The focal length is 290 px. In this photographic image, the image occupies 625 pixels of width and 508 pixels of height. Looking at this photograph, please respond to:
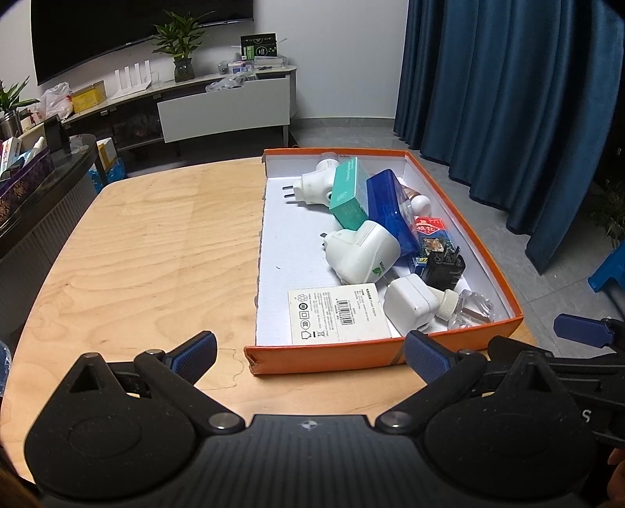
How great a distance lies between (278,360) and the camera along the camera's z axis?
0.664ft

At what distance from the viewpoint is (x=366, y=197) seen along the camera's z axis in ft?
0.974

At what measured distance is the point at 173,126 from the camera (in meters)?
1.117

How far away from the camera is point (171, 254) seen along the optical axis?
320mm

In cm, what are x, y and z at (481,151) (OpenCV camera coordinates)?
(76.3, -52.3, 107.1)

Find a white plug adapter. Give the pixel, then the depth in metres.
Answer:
(361, 256), 0.250 metres

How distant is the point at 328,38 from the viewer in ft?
4.313

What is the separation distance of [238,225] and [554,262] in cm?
121.2

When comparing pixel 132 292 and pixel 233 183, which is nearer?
pixel 132 292

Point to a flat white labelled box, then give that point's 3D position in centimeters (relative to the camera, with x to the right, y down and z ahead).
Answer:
[336,315], at (2.0, 3.7, 22.8)

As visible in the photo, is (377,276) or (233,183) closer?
(377,276)

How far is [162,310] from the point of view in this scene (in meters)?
0.261

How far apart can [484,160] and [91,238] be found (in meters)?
1.361

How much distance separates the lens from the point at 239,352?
9.20 inches

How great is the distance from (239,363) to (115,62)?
1.861m

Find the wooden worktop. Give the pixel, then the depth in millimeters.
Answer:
[156,250], 326 millimeters

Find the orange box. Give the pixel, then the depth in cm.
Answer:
(324,358), 20.3 cm

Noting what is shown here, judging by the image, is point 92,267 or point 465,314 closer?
point 465,314

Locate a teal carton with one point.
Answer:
[348, 195]

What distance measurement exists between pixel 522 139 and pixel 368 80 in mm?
1064

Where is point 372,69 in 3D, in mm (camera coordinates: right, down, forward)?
(378, -1237, 1491)

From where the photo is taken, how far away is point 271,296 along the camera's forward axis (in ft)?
0.904
